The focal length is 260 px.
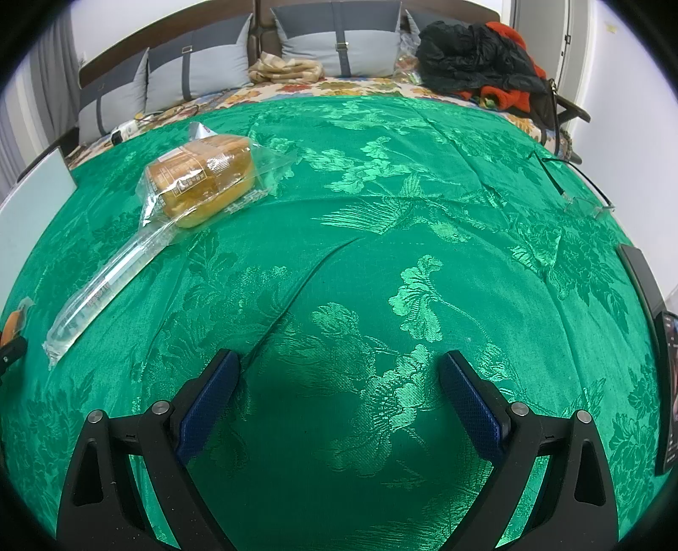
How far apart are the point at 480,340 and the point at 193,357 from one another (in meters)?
0.148

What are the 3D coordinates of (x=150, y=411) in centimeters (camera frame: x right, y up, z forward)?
(-6.1, -4.3, 6.2)

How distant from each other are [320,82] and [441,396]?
1095mm

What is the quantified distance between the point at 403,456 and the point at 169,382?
0.116 metres

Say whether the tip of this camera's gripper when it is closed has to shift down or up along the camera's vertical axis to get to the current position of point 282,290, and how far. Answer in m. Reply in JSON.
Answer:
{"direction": "up", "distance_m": 0.031}

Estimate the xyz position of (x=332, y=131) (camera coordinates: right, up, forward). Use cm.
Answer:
(-0.4, 17.4, 27.0)

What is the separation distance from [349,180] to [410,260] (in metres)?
0.093

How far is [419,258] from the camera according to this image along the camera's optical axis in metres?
0.151

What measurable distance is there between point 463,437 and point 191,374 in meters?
0.132

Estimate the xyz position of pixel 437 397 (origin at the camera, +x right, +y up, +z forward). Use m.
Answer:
(0.046, -0.053, 0.103)

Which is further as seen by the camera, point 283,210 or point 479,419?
point 283,210

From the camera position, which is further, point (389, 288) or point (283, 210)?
point (283, 210)

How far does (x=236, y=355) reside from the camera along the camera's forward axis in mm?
110

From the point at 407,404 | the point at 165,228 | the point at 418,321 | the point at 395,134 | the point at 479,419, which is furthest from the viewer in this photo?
the point at 395,134

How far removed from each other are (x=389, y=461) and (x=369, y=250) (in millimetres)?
114

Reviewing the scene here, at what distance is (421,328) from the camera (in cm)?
12.4

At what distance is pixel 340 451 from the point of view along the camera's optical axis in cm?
9.2

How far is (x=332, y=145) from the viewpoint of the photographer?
9.67 inches

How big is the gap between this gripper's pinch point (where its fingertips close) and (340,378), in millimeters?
19

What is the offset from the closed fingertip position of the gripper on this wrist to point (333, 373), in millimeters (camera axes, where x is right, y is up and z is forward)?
(-2, -5, -17)

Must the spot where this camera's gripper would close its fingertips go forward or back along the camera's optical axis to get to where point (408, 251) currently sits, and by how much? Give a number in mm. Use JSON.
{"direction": "forward", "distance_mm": 25}

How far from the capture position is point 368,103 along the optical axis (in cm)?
35.6

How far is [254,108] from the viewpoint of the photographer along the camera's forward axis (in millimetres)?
363

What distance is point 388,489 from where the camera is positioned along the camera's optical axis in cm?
8.0

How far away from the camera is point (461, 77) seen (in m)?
0.676

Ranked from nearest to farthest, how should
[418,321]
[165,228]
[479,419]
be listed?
[479,419] < [418,321] < [165,228]

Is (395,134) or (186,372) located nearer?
(186,372)
